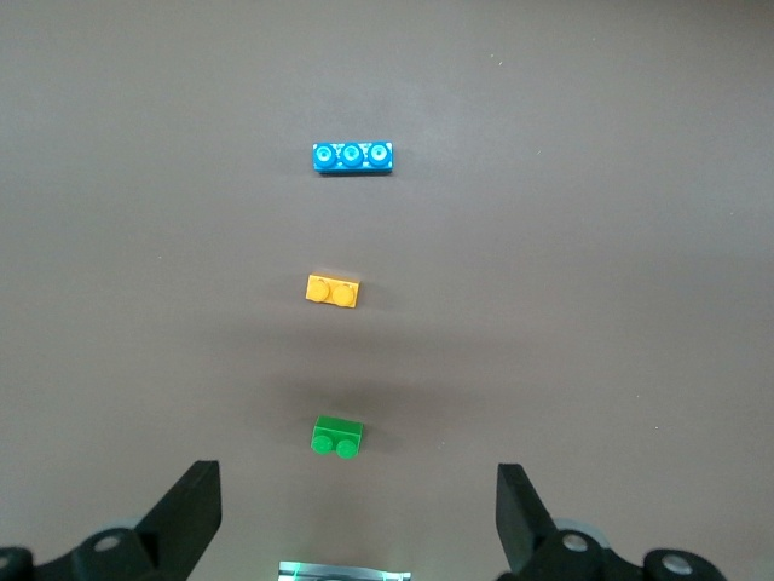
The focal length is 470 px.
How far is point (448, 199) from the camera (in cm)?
60.1
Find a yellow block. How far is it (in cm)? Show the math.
Pixel: (336, 291)
Edges: (308, 286), (357, 294)
Size in the image = √((357 − 308)² + (294 − 286)²) = 50 px
True size ≈ 6.1 cm
Distance = focal length × true size ÷ size in the image = 470 × 6.1 ÷ 50 = 57.3 cm
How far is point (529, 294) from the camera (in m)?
0.62
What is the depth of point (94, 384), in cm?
64.2
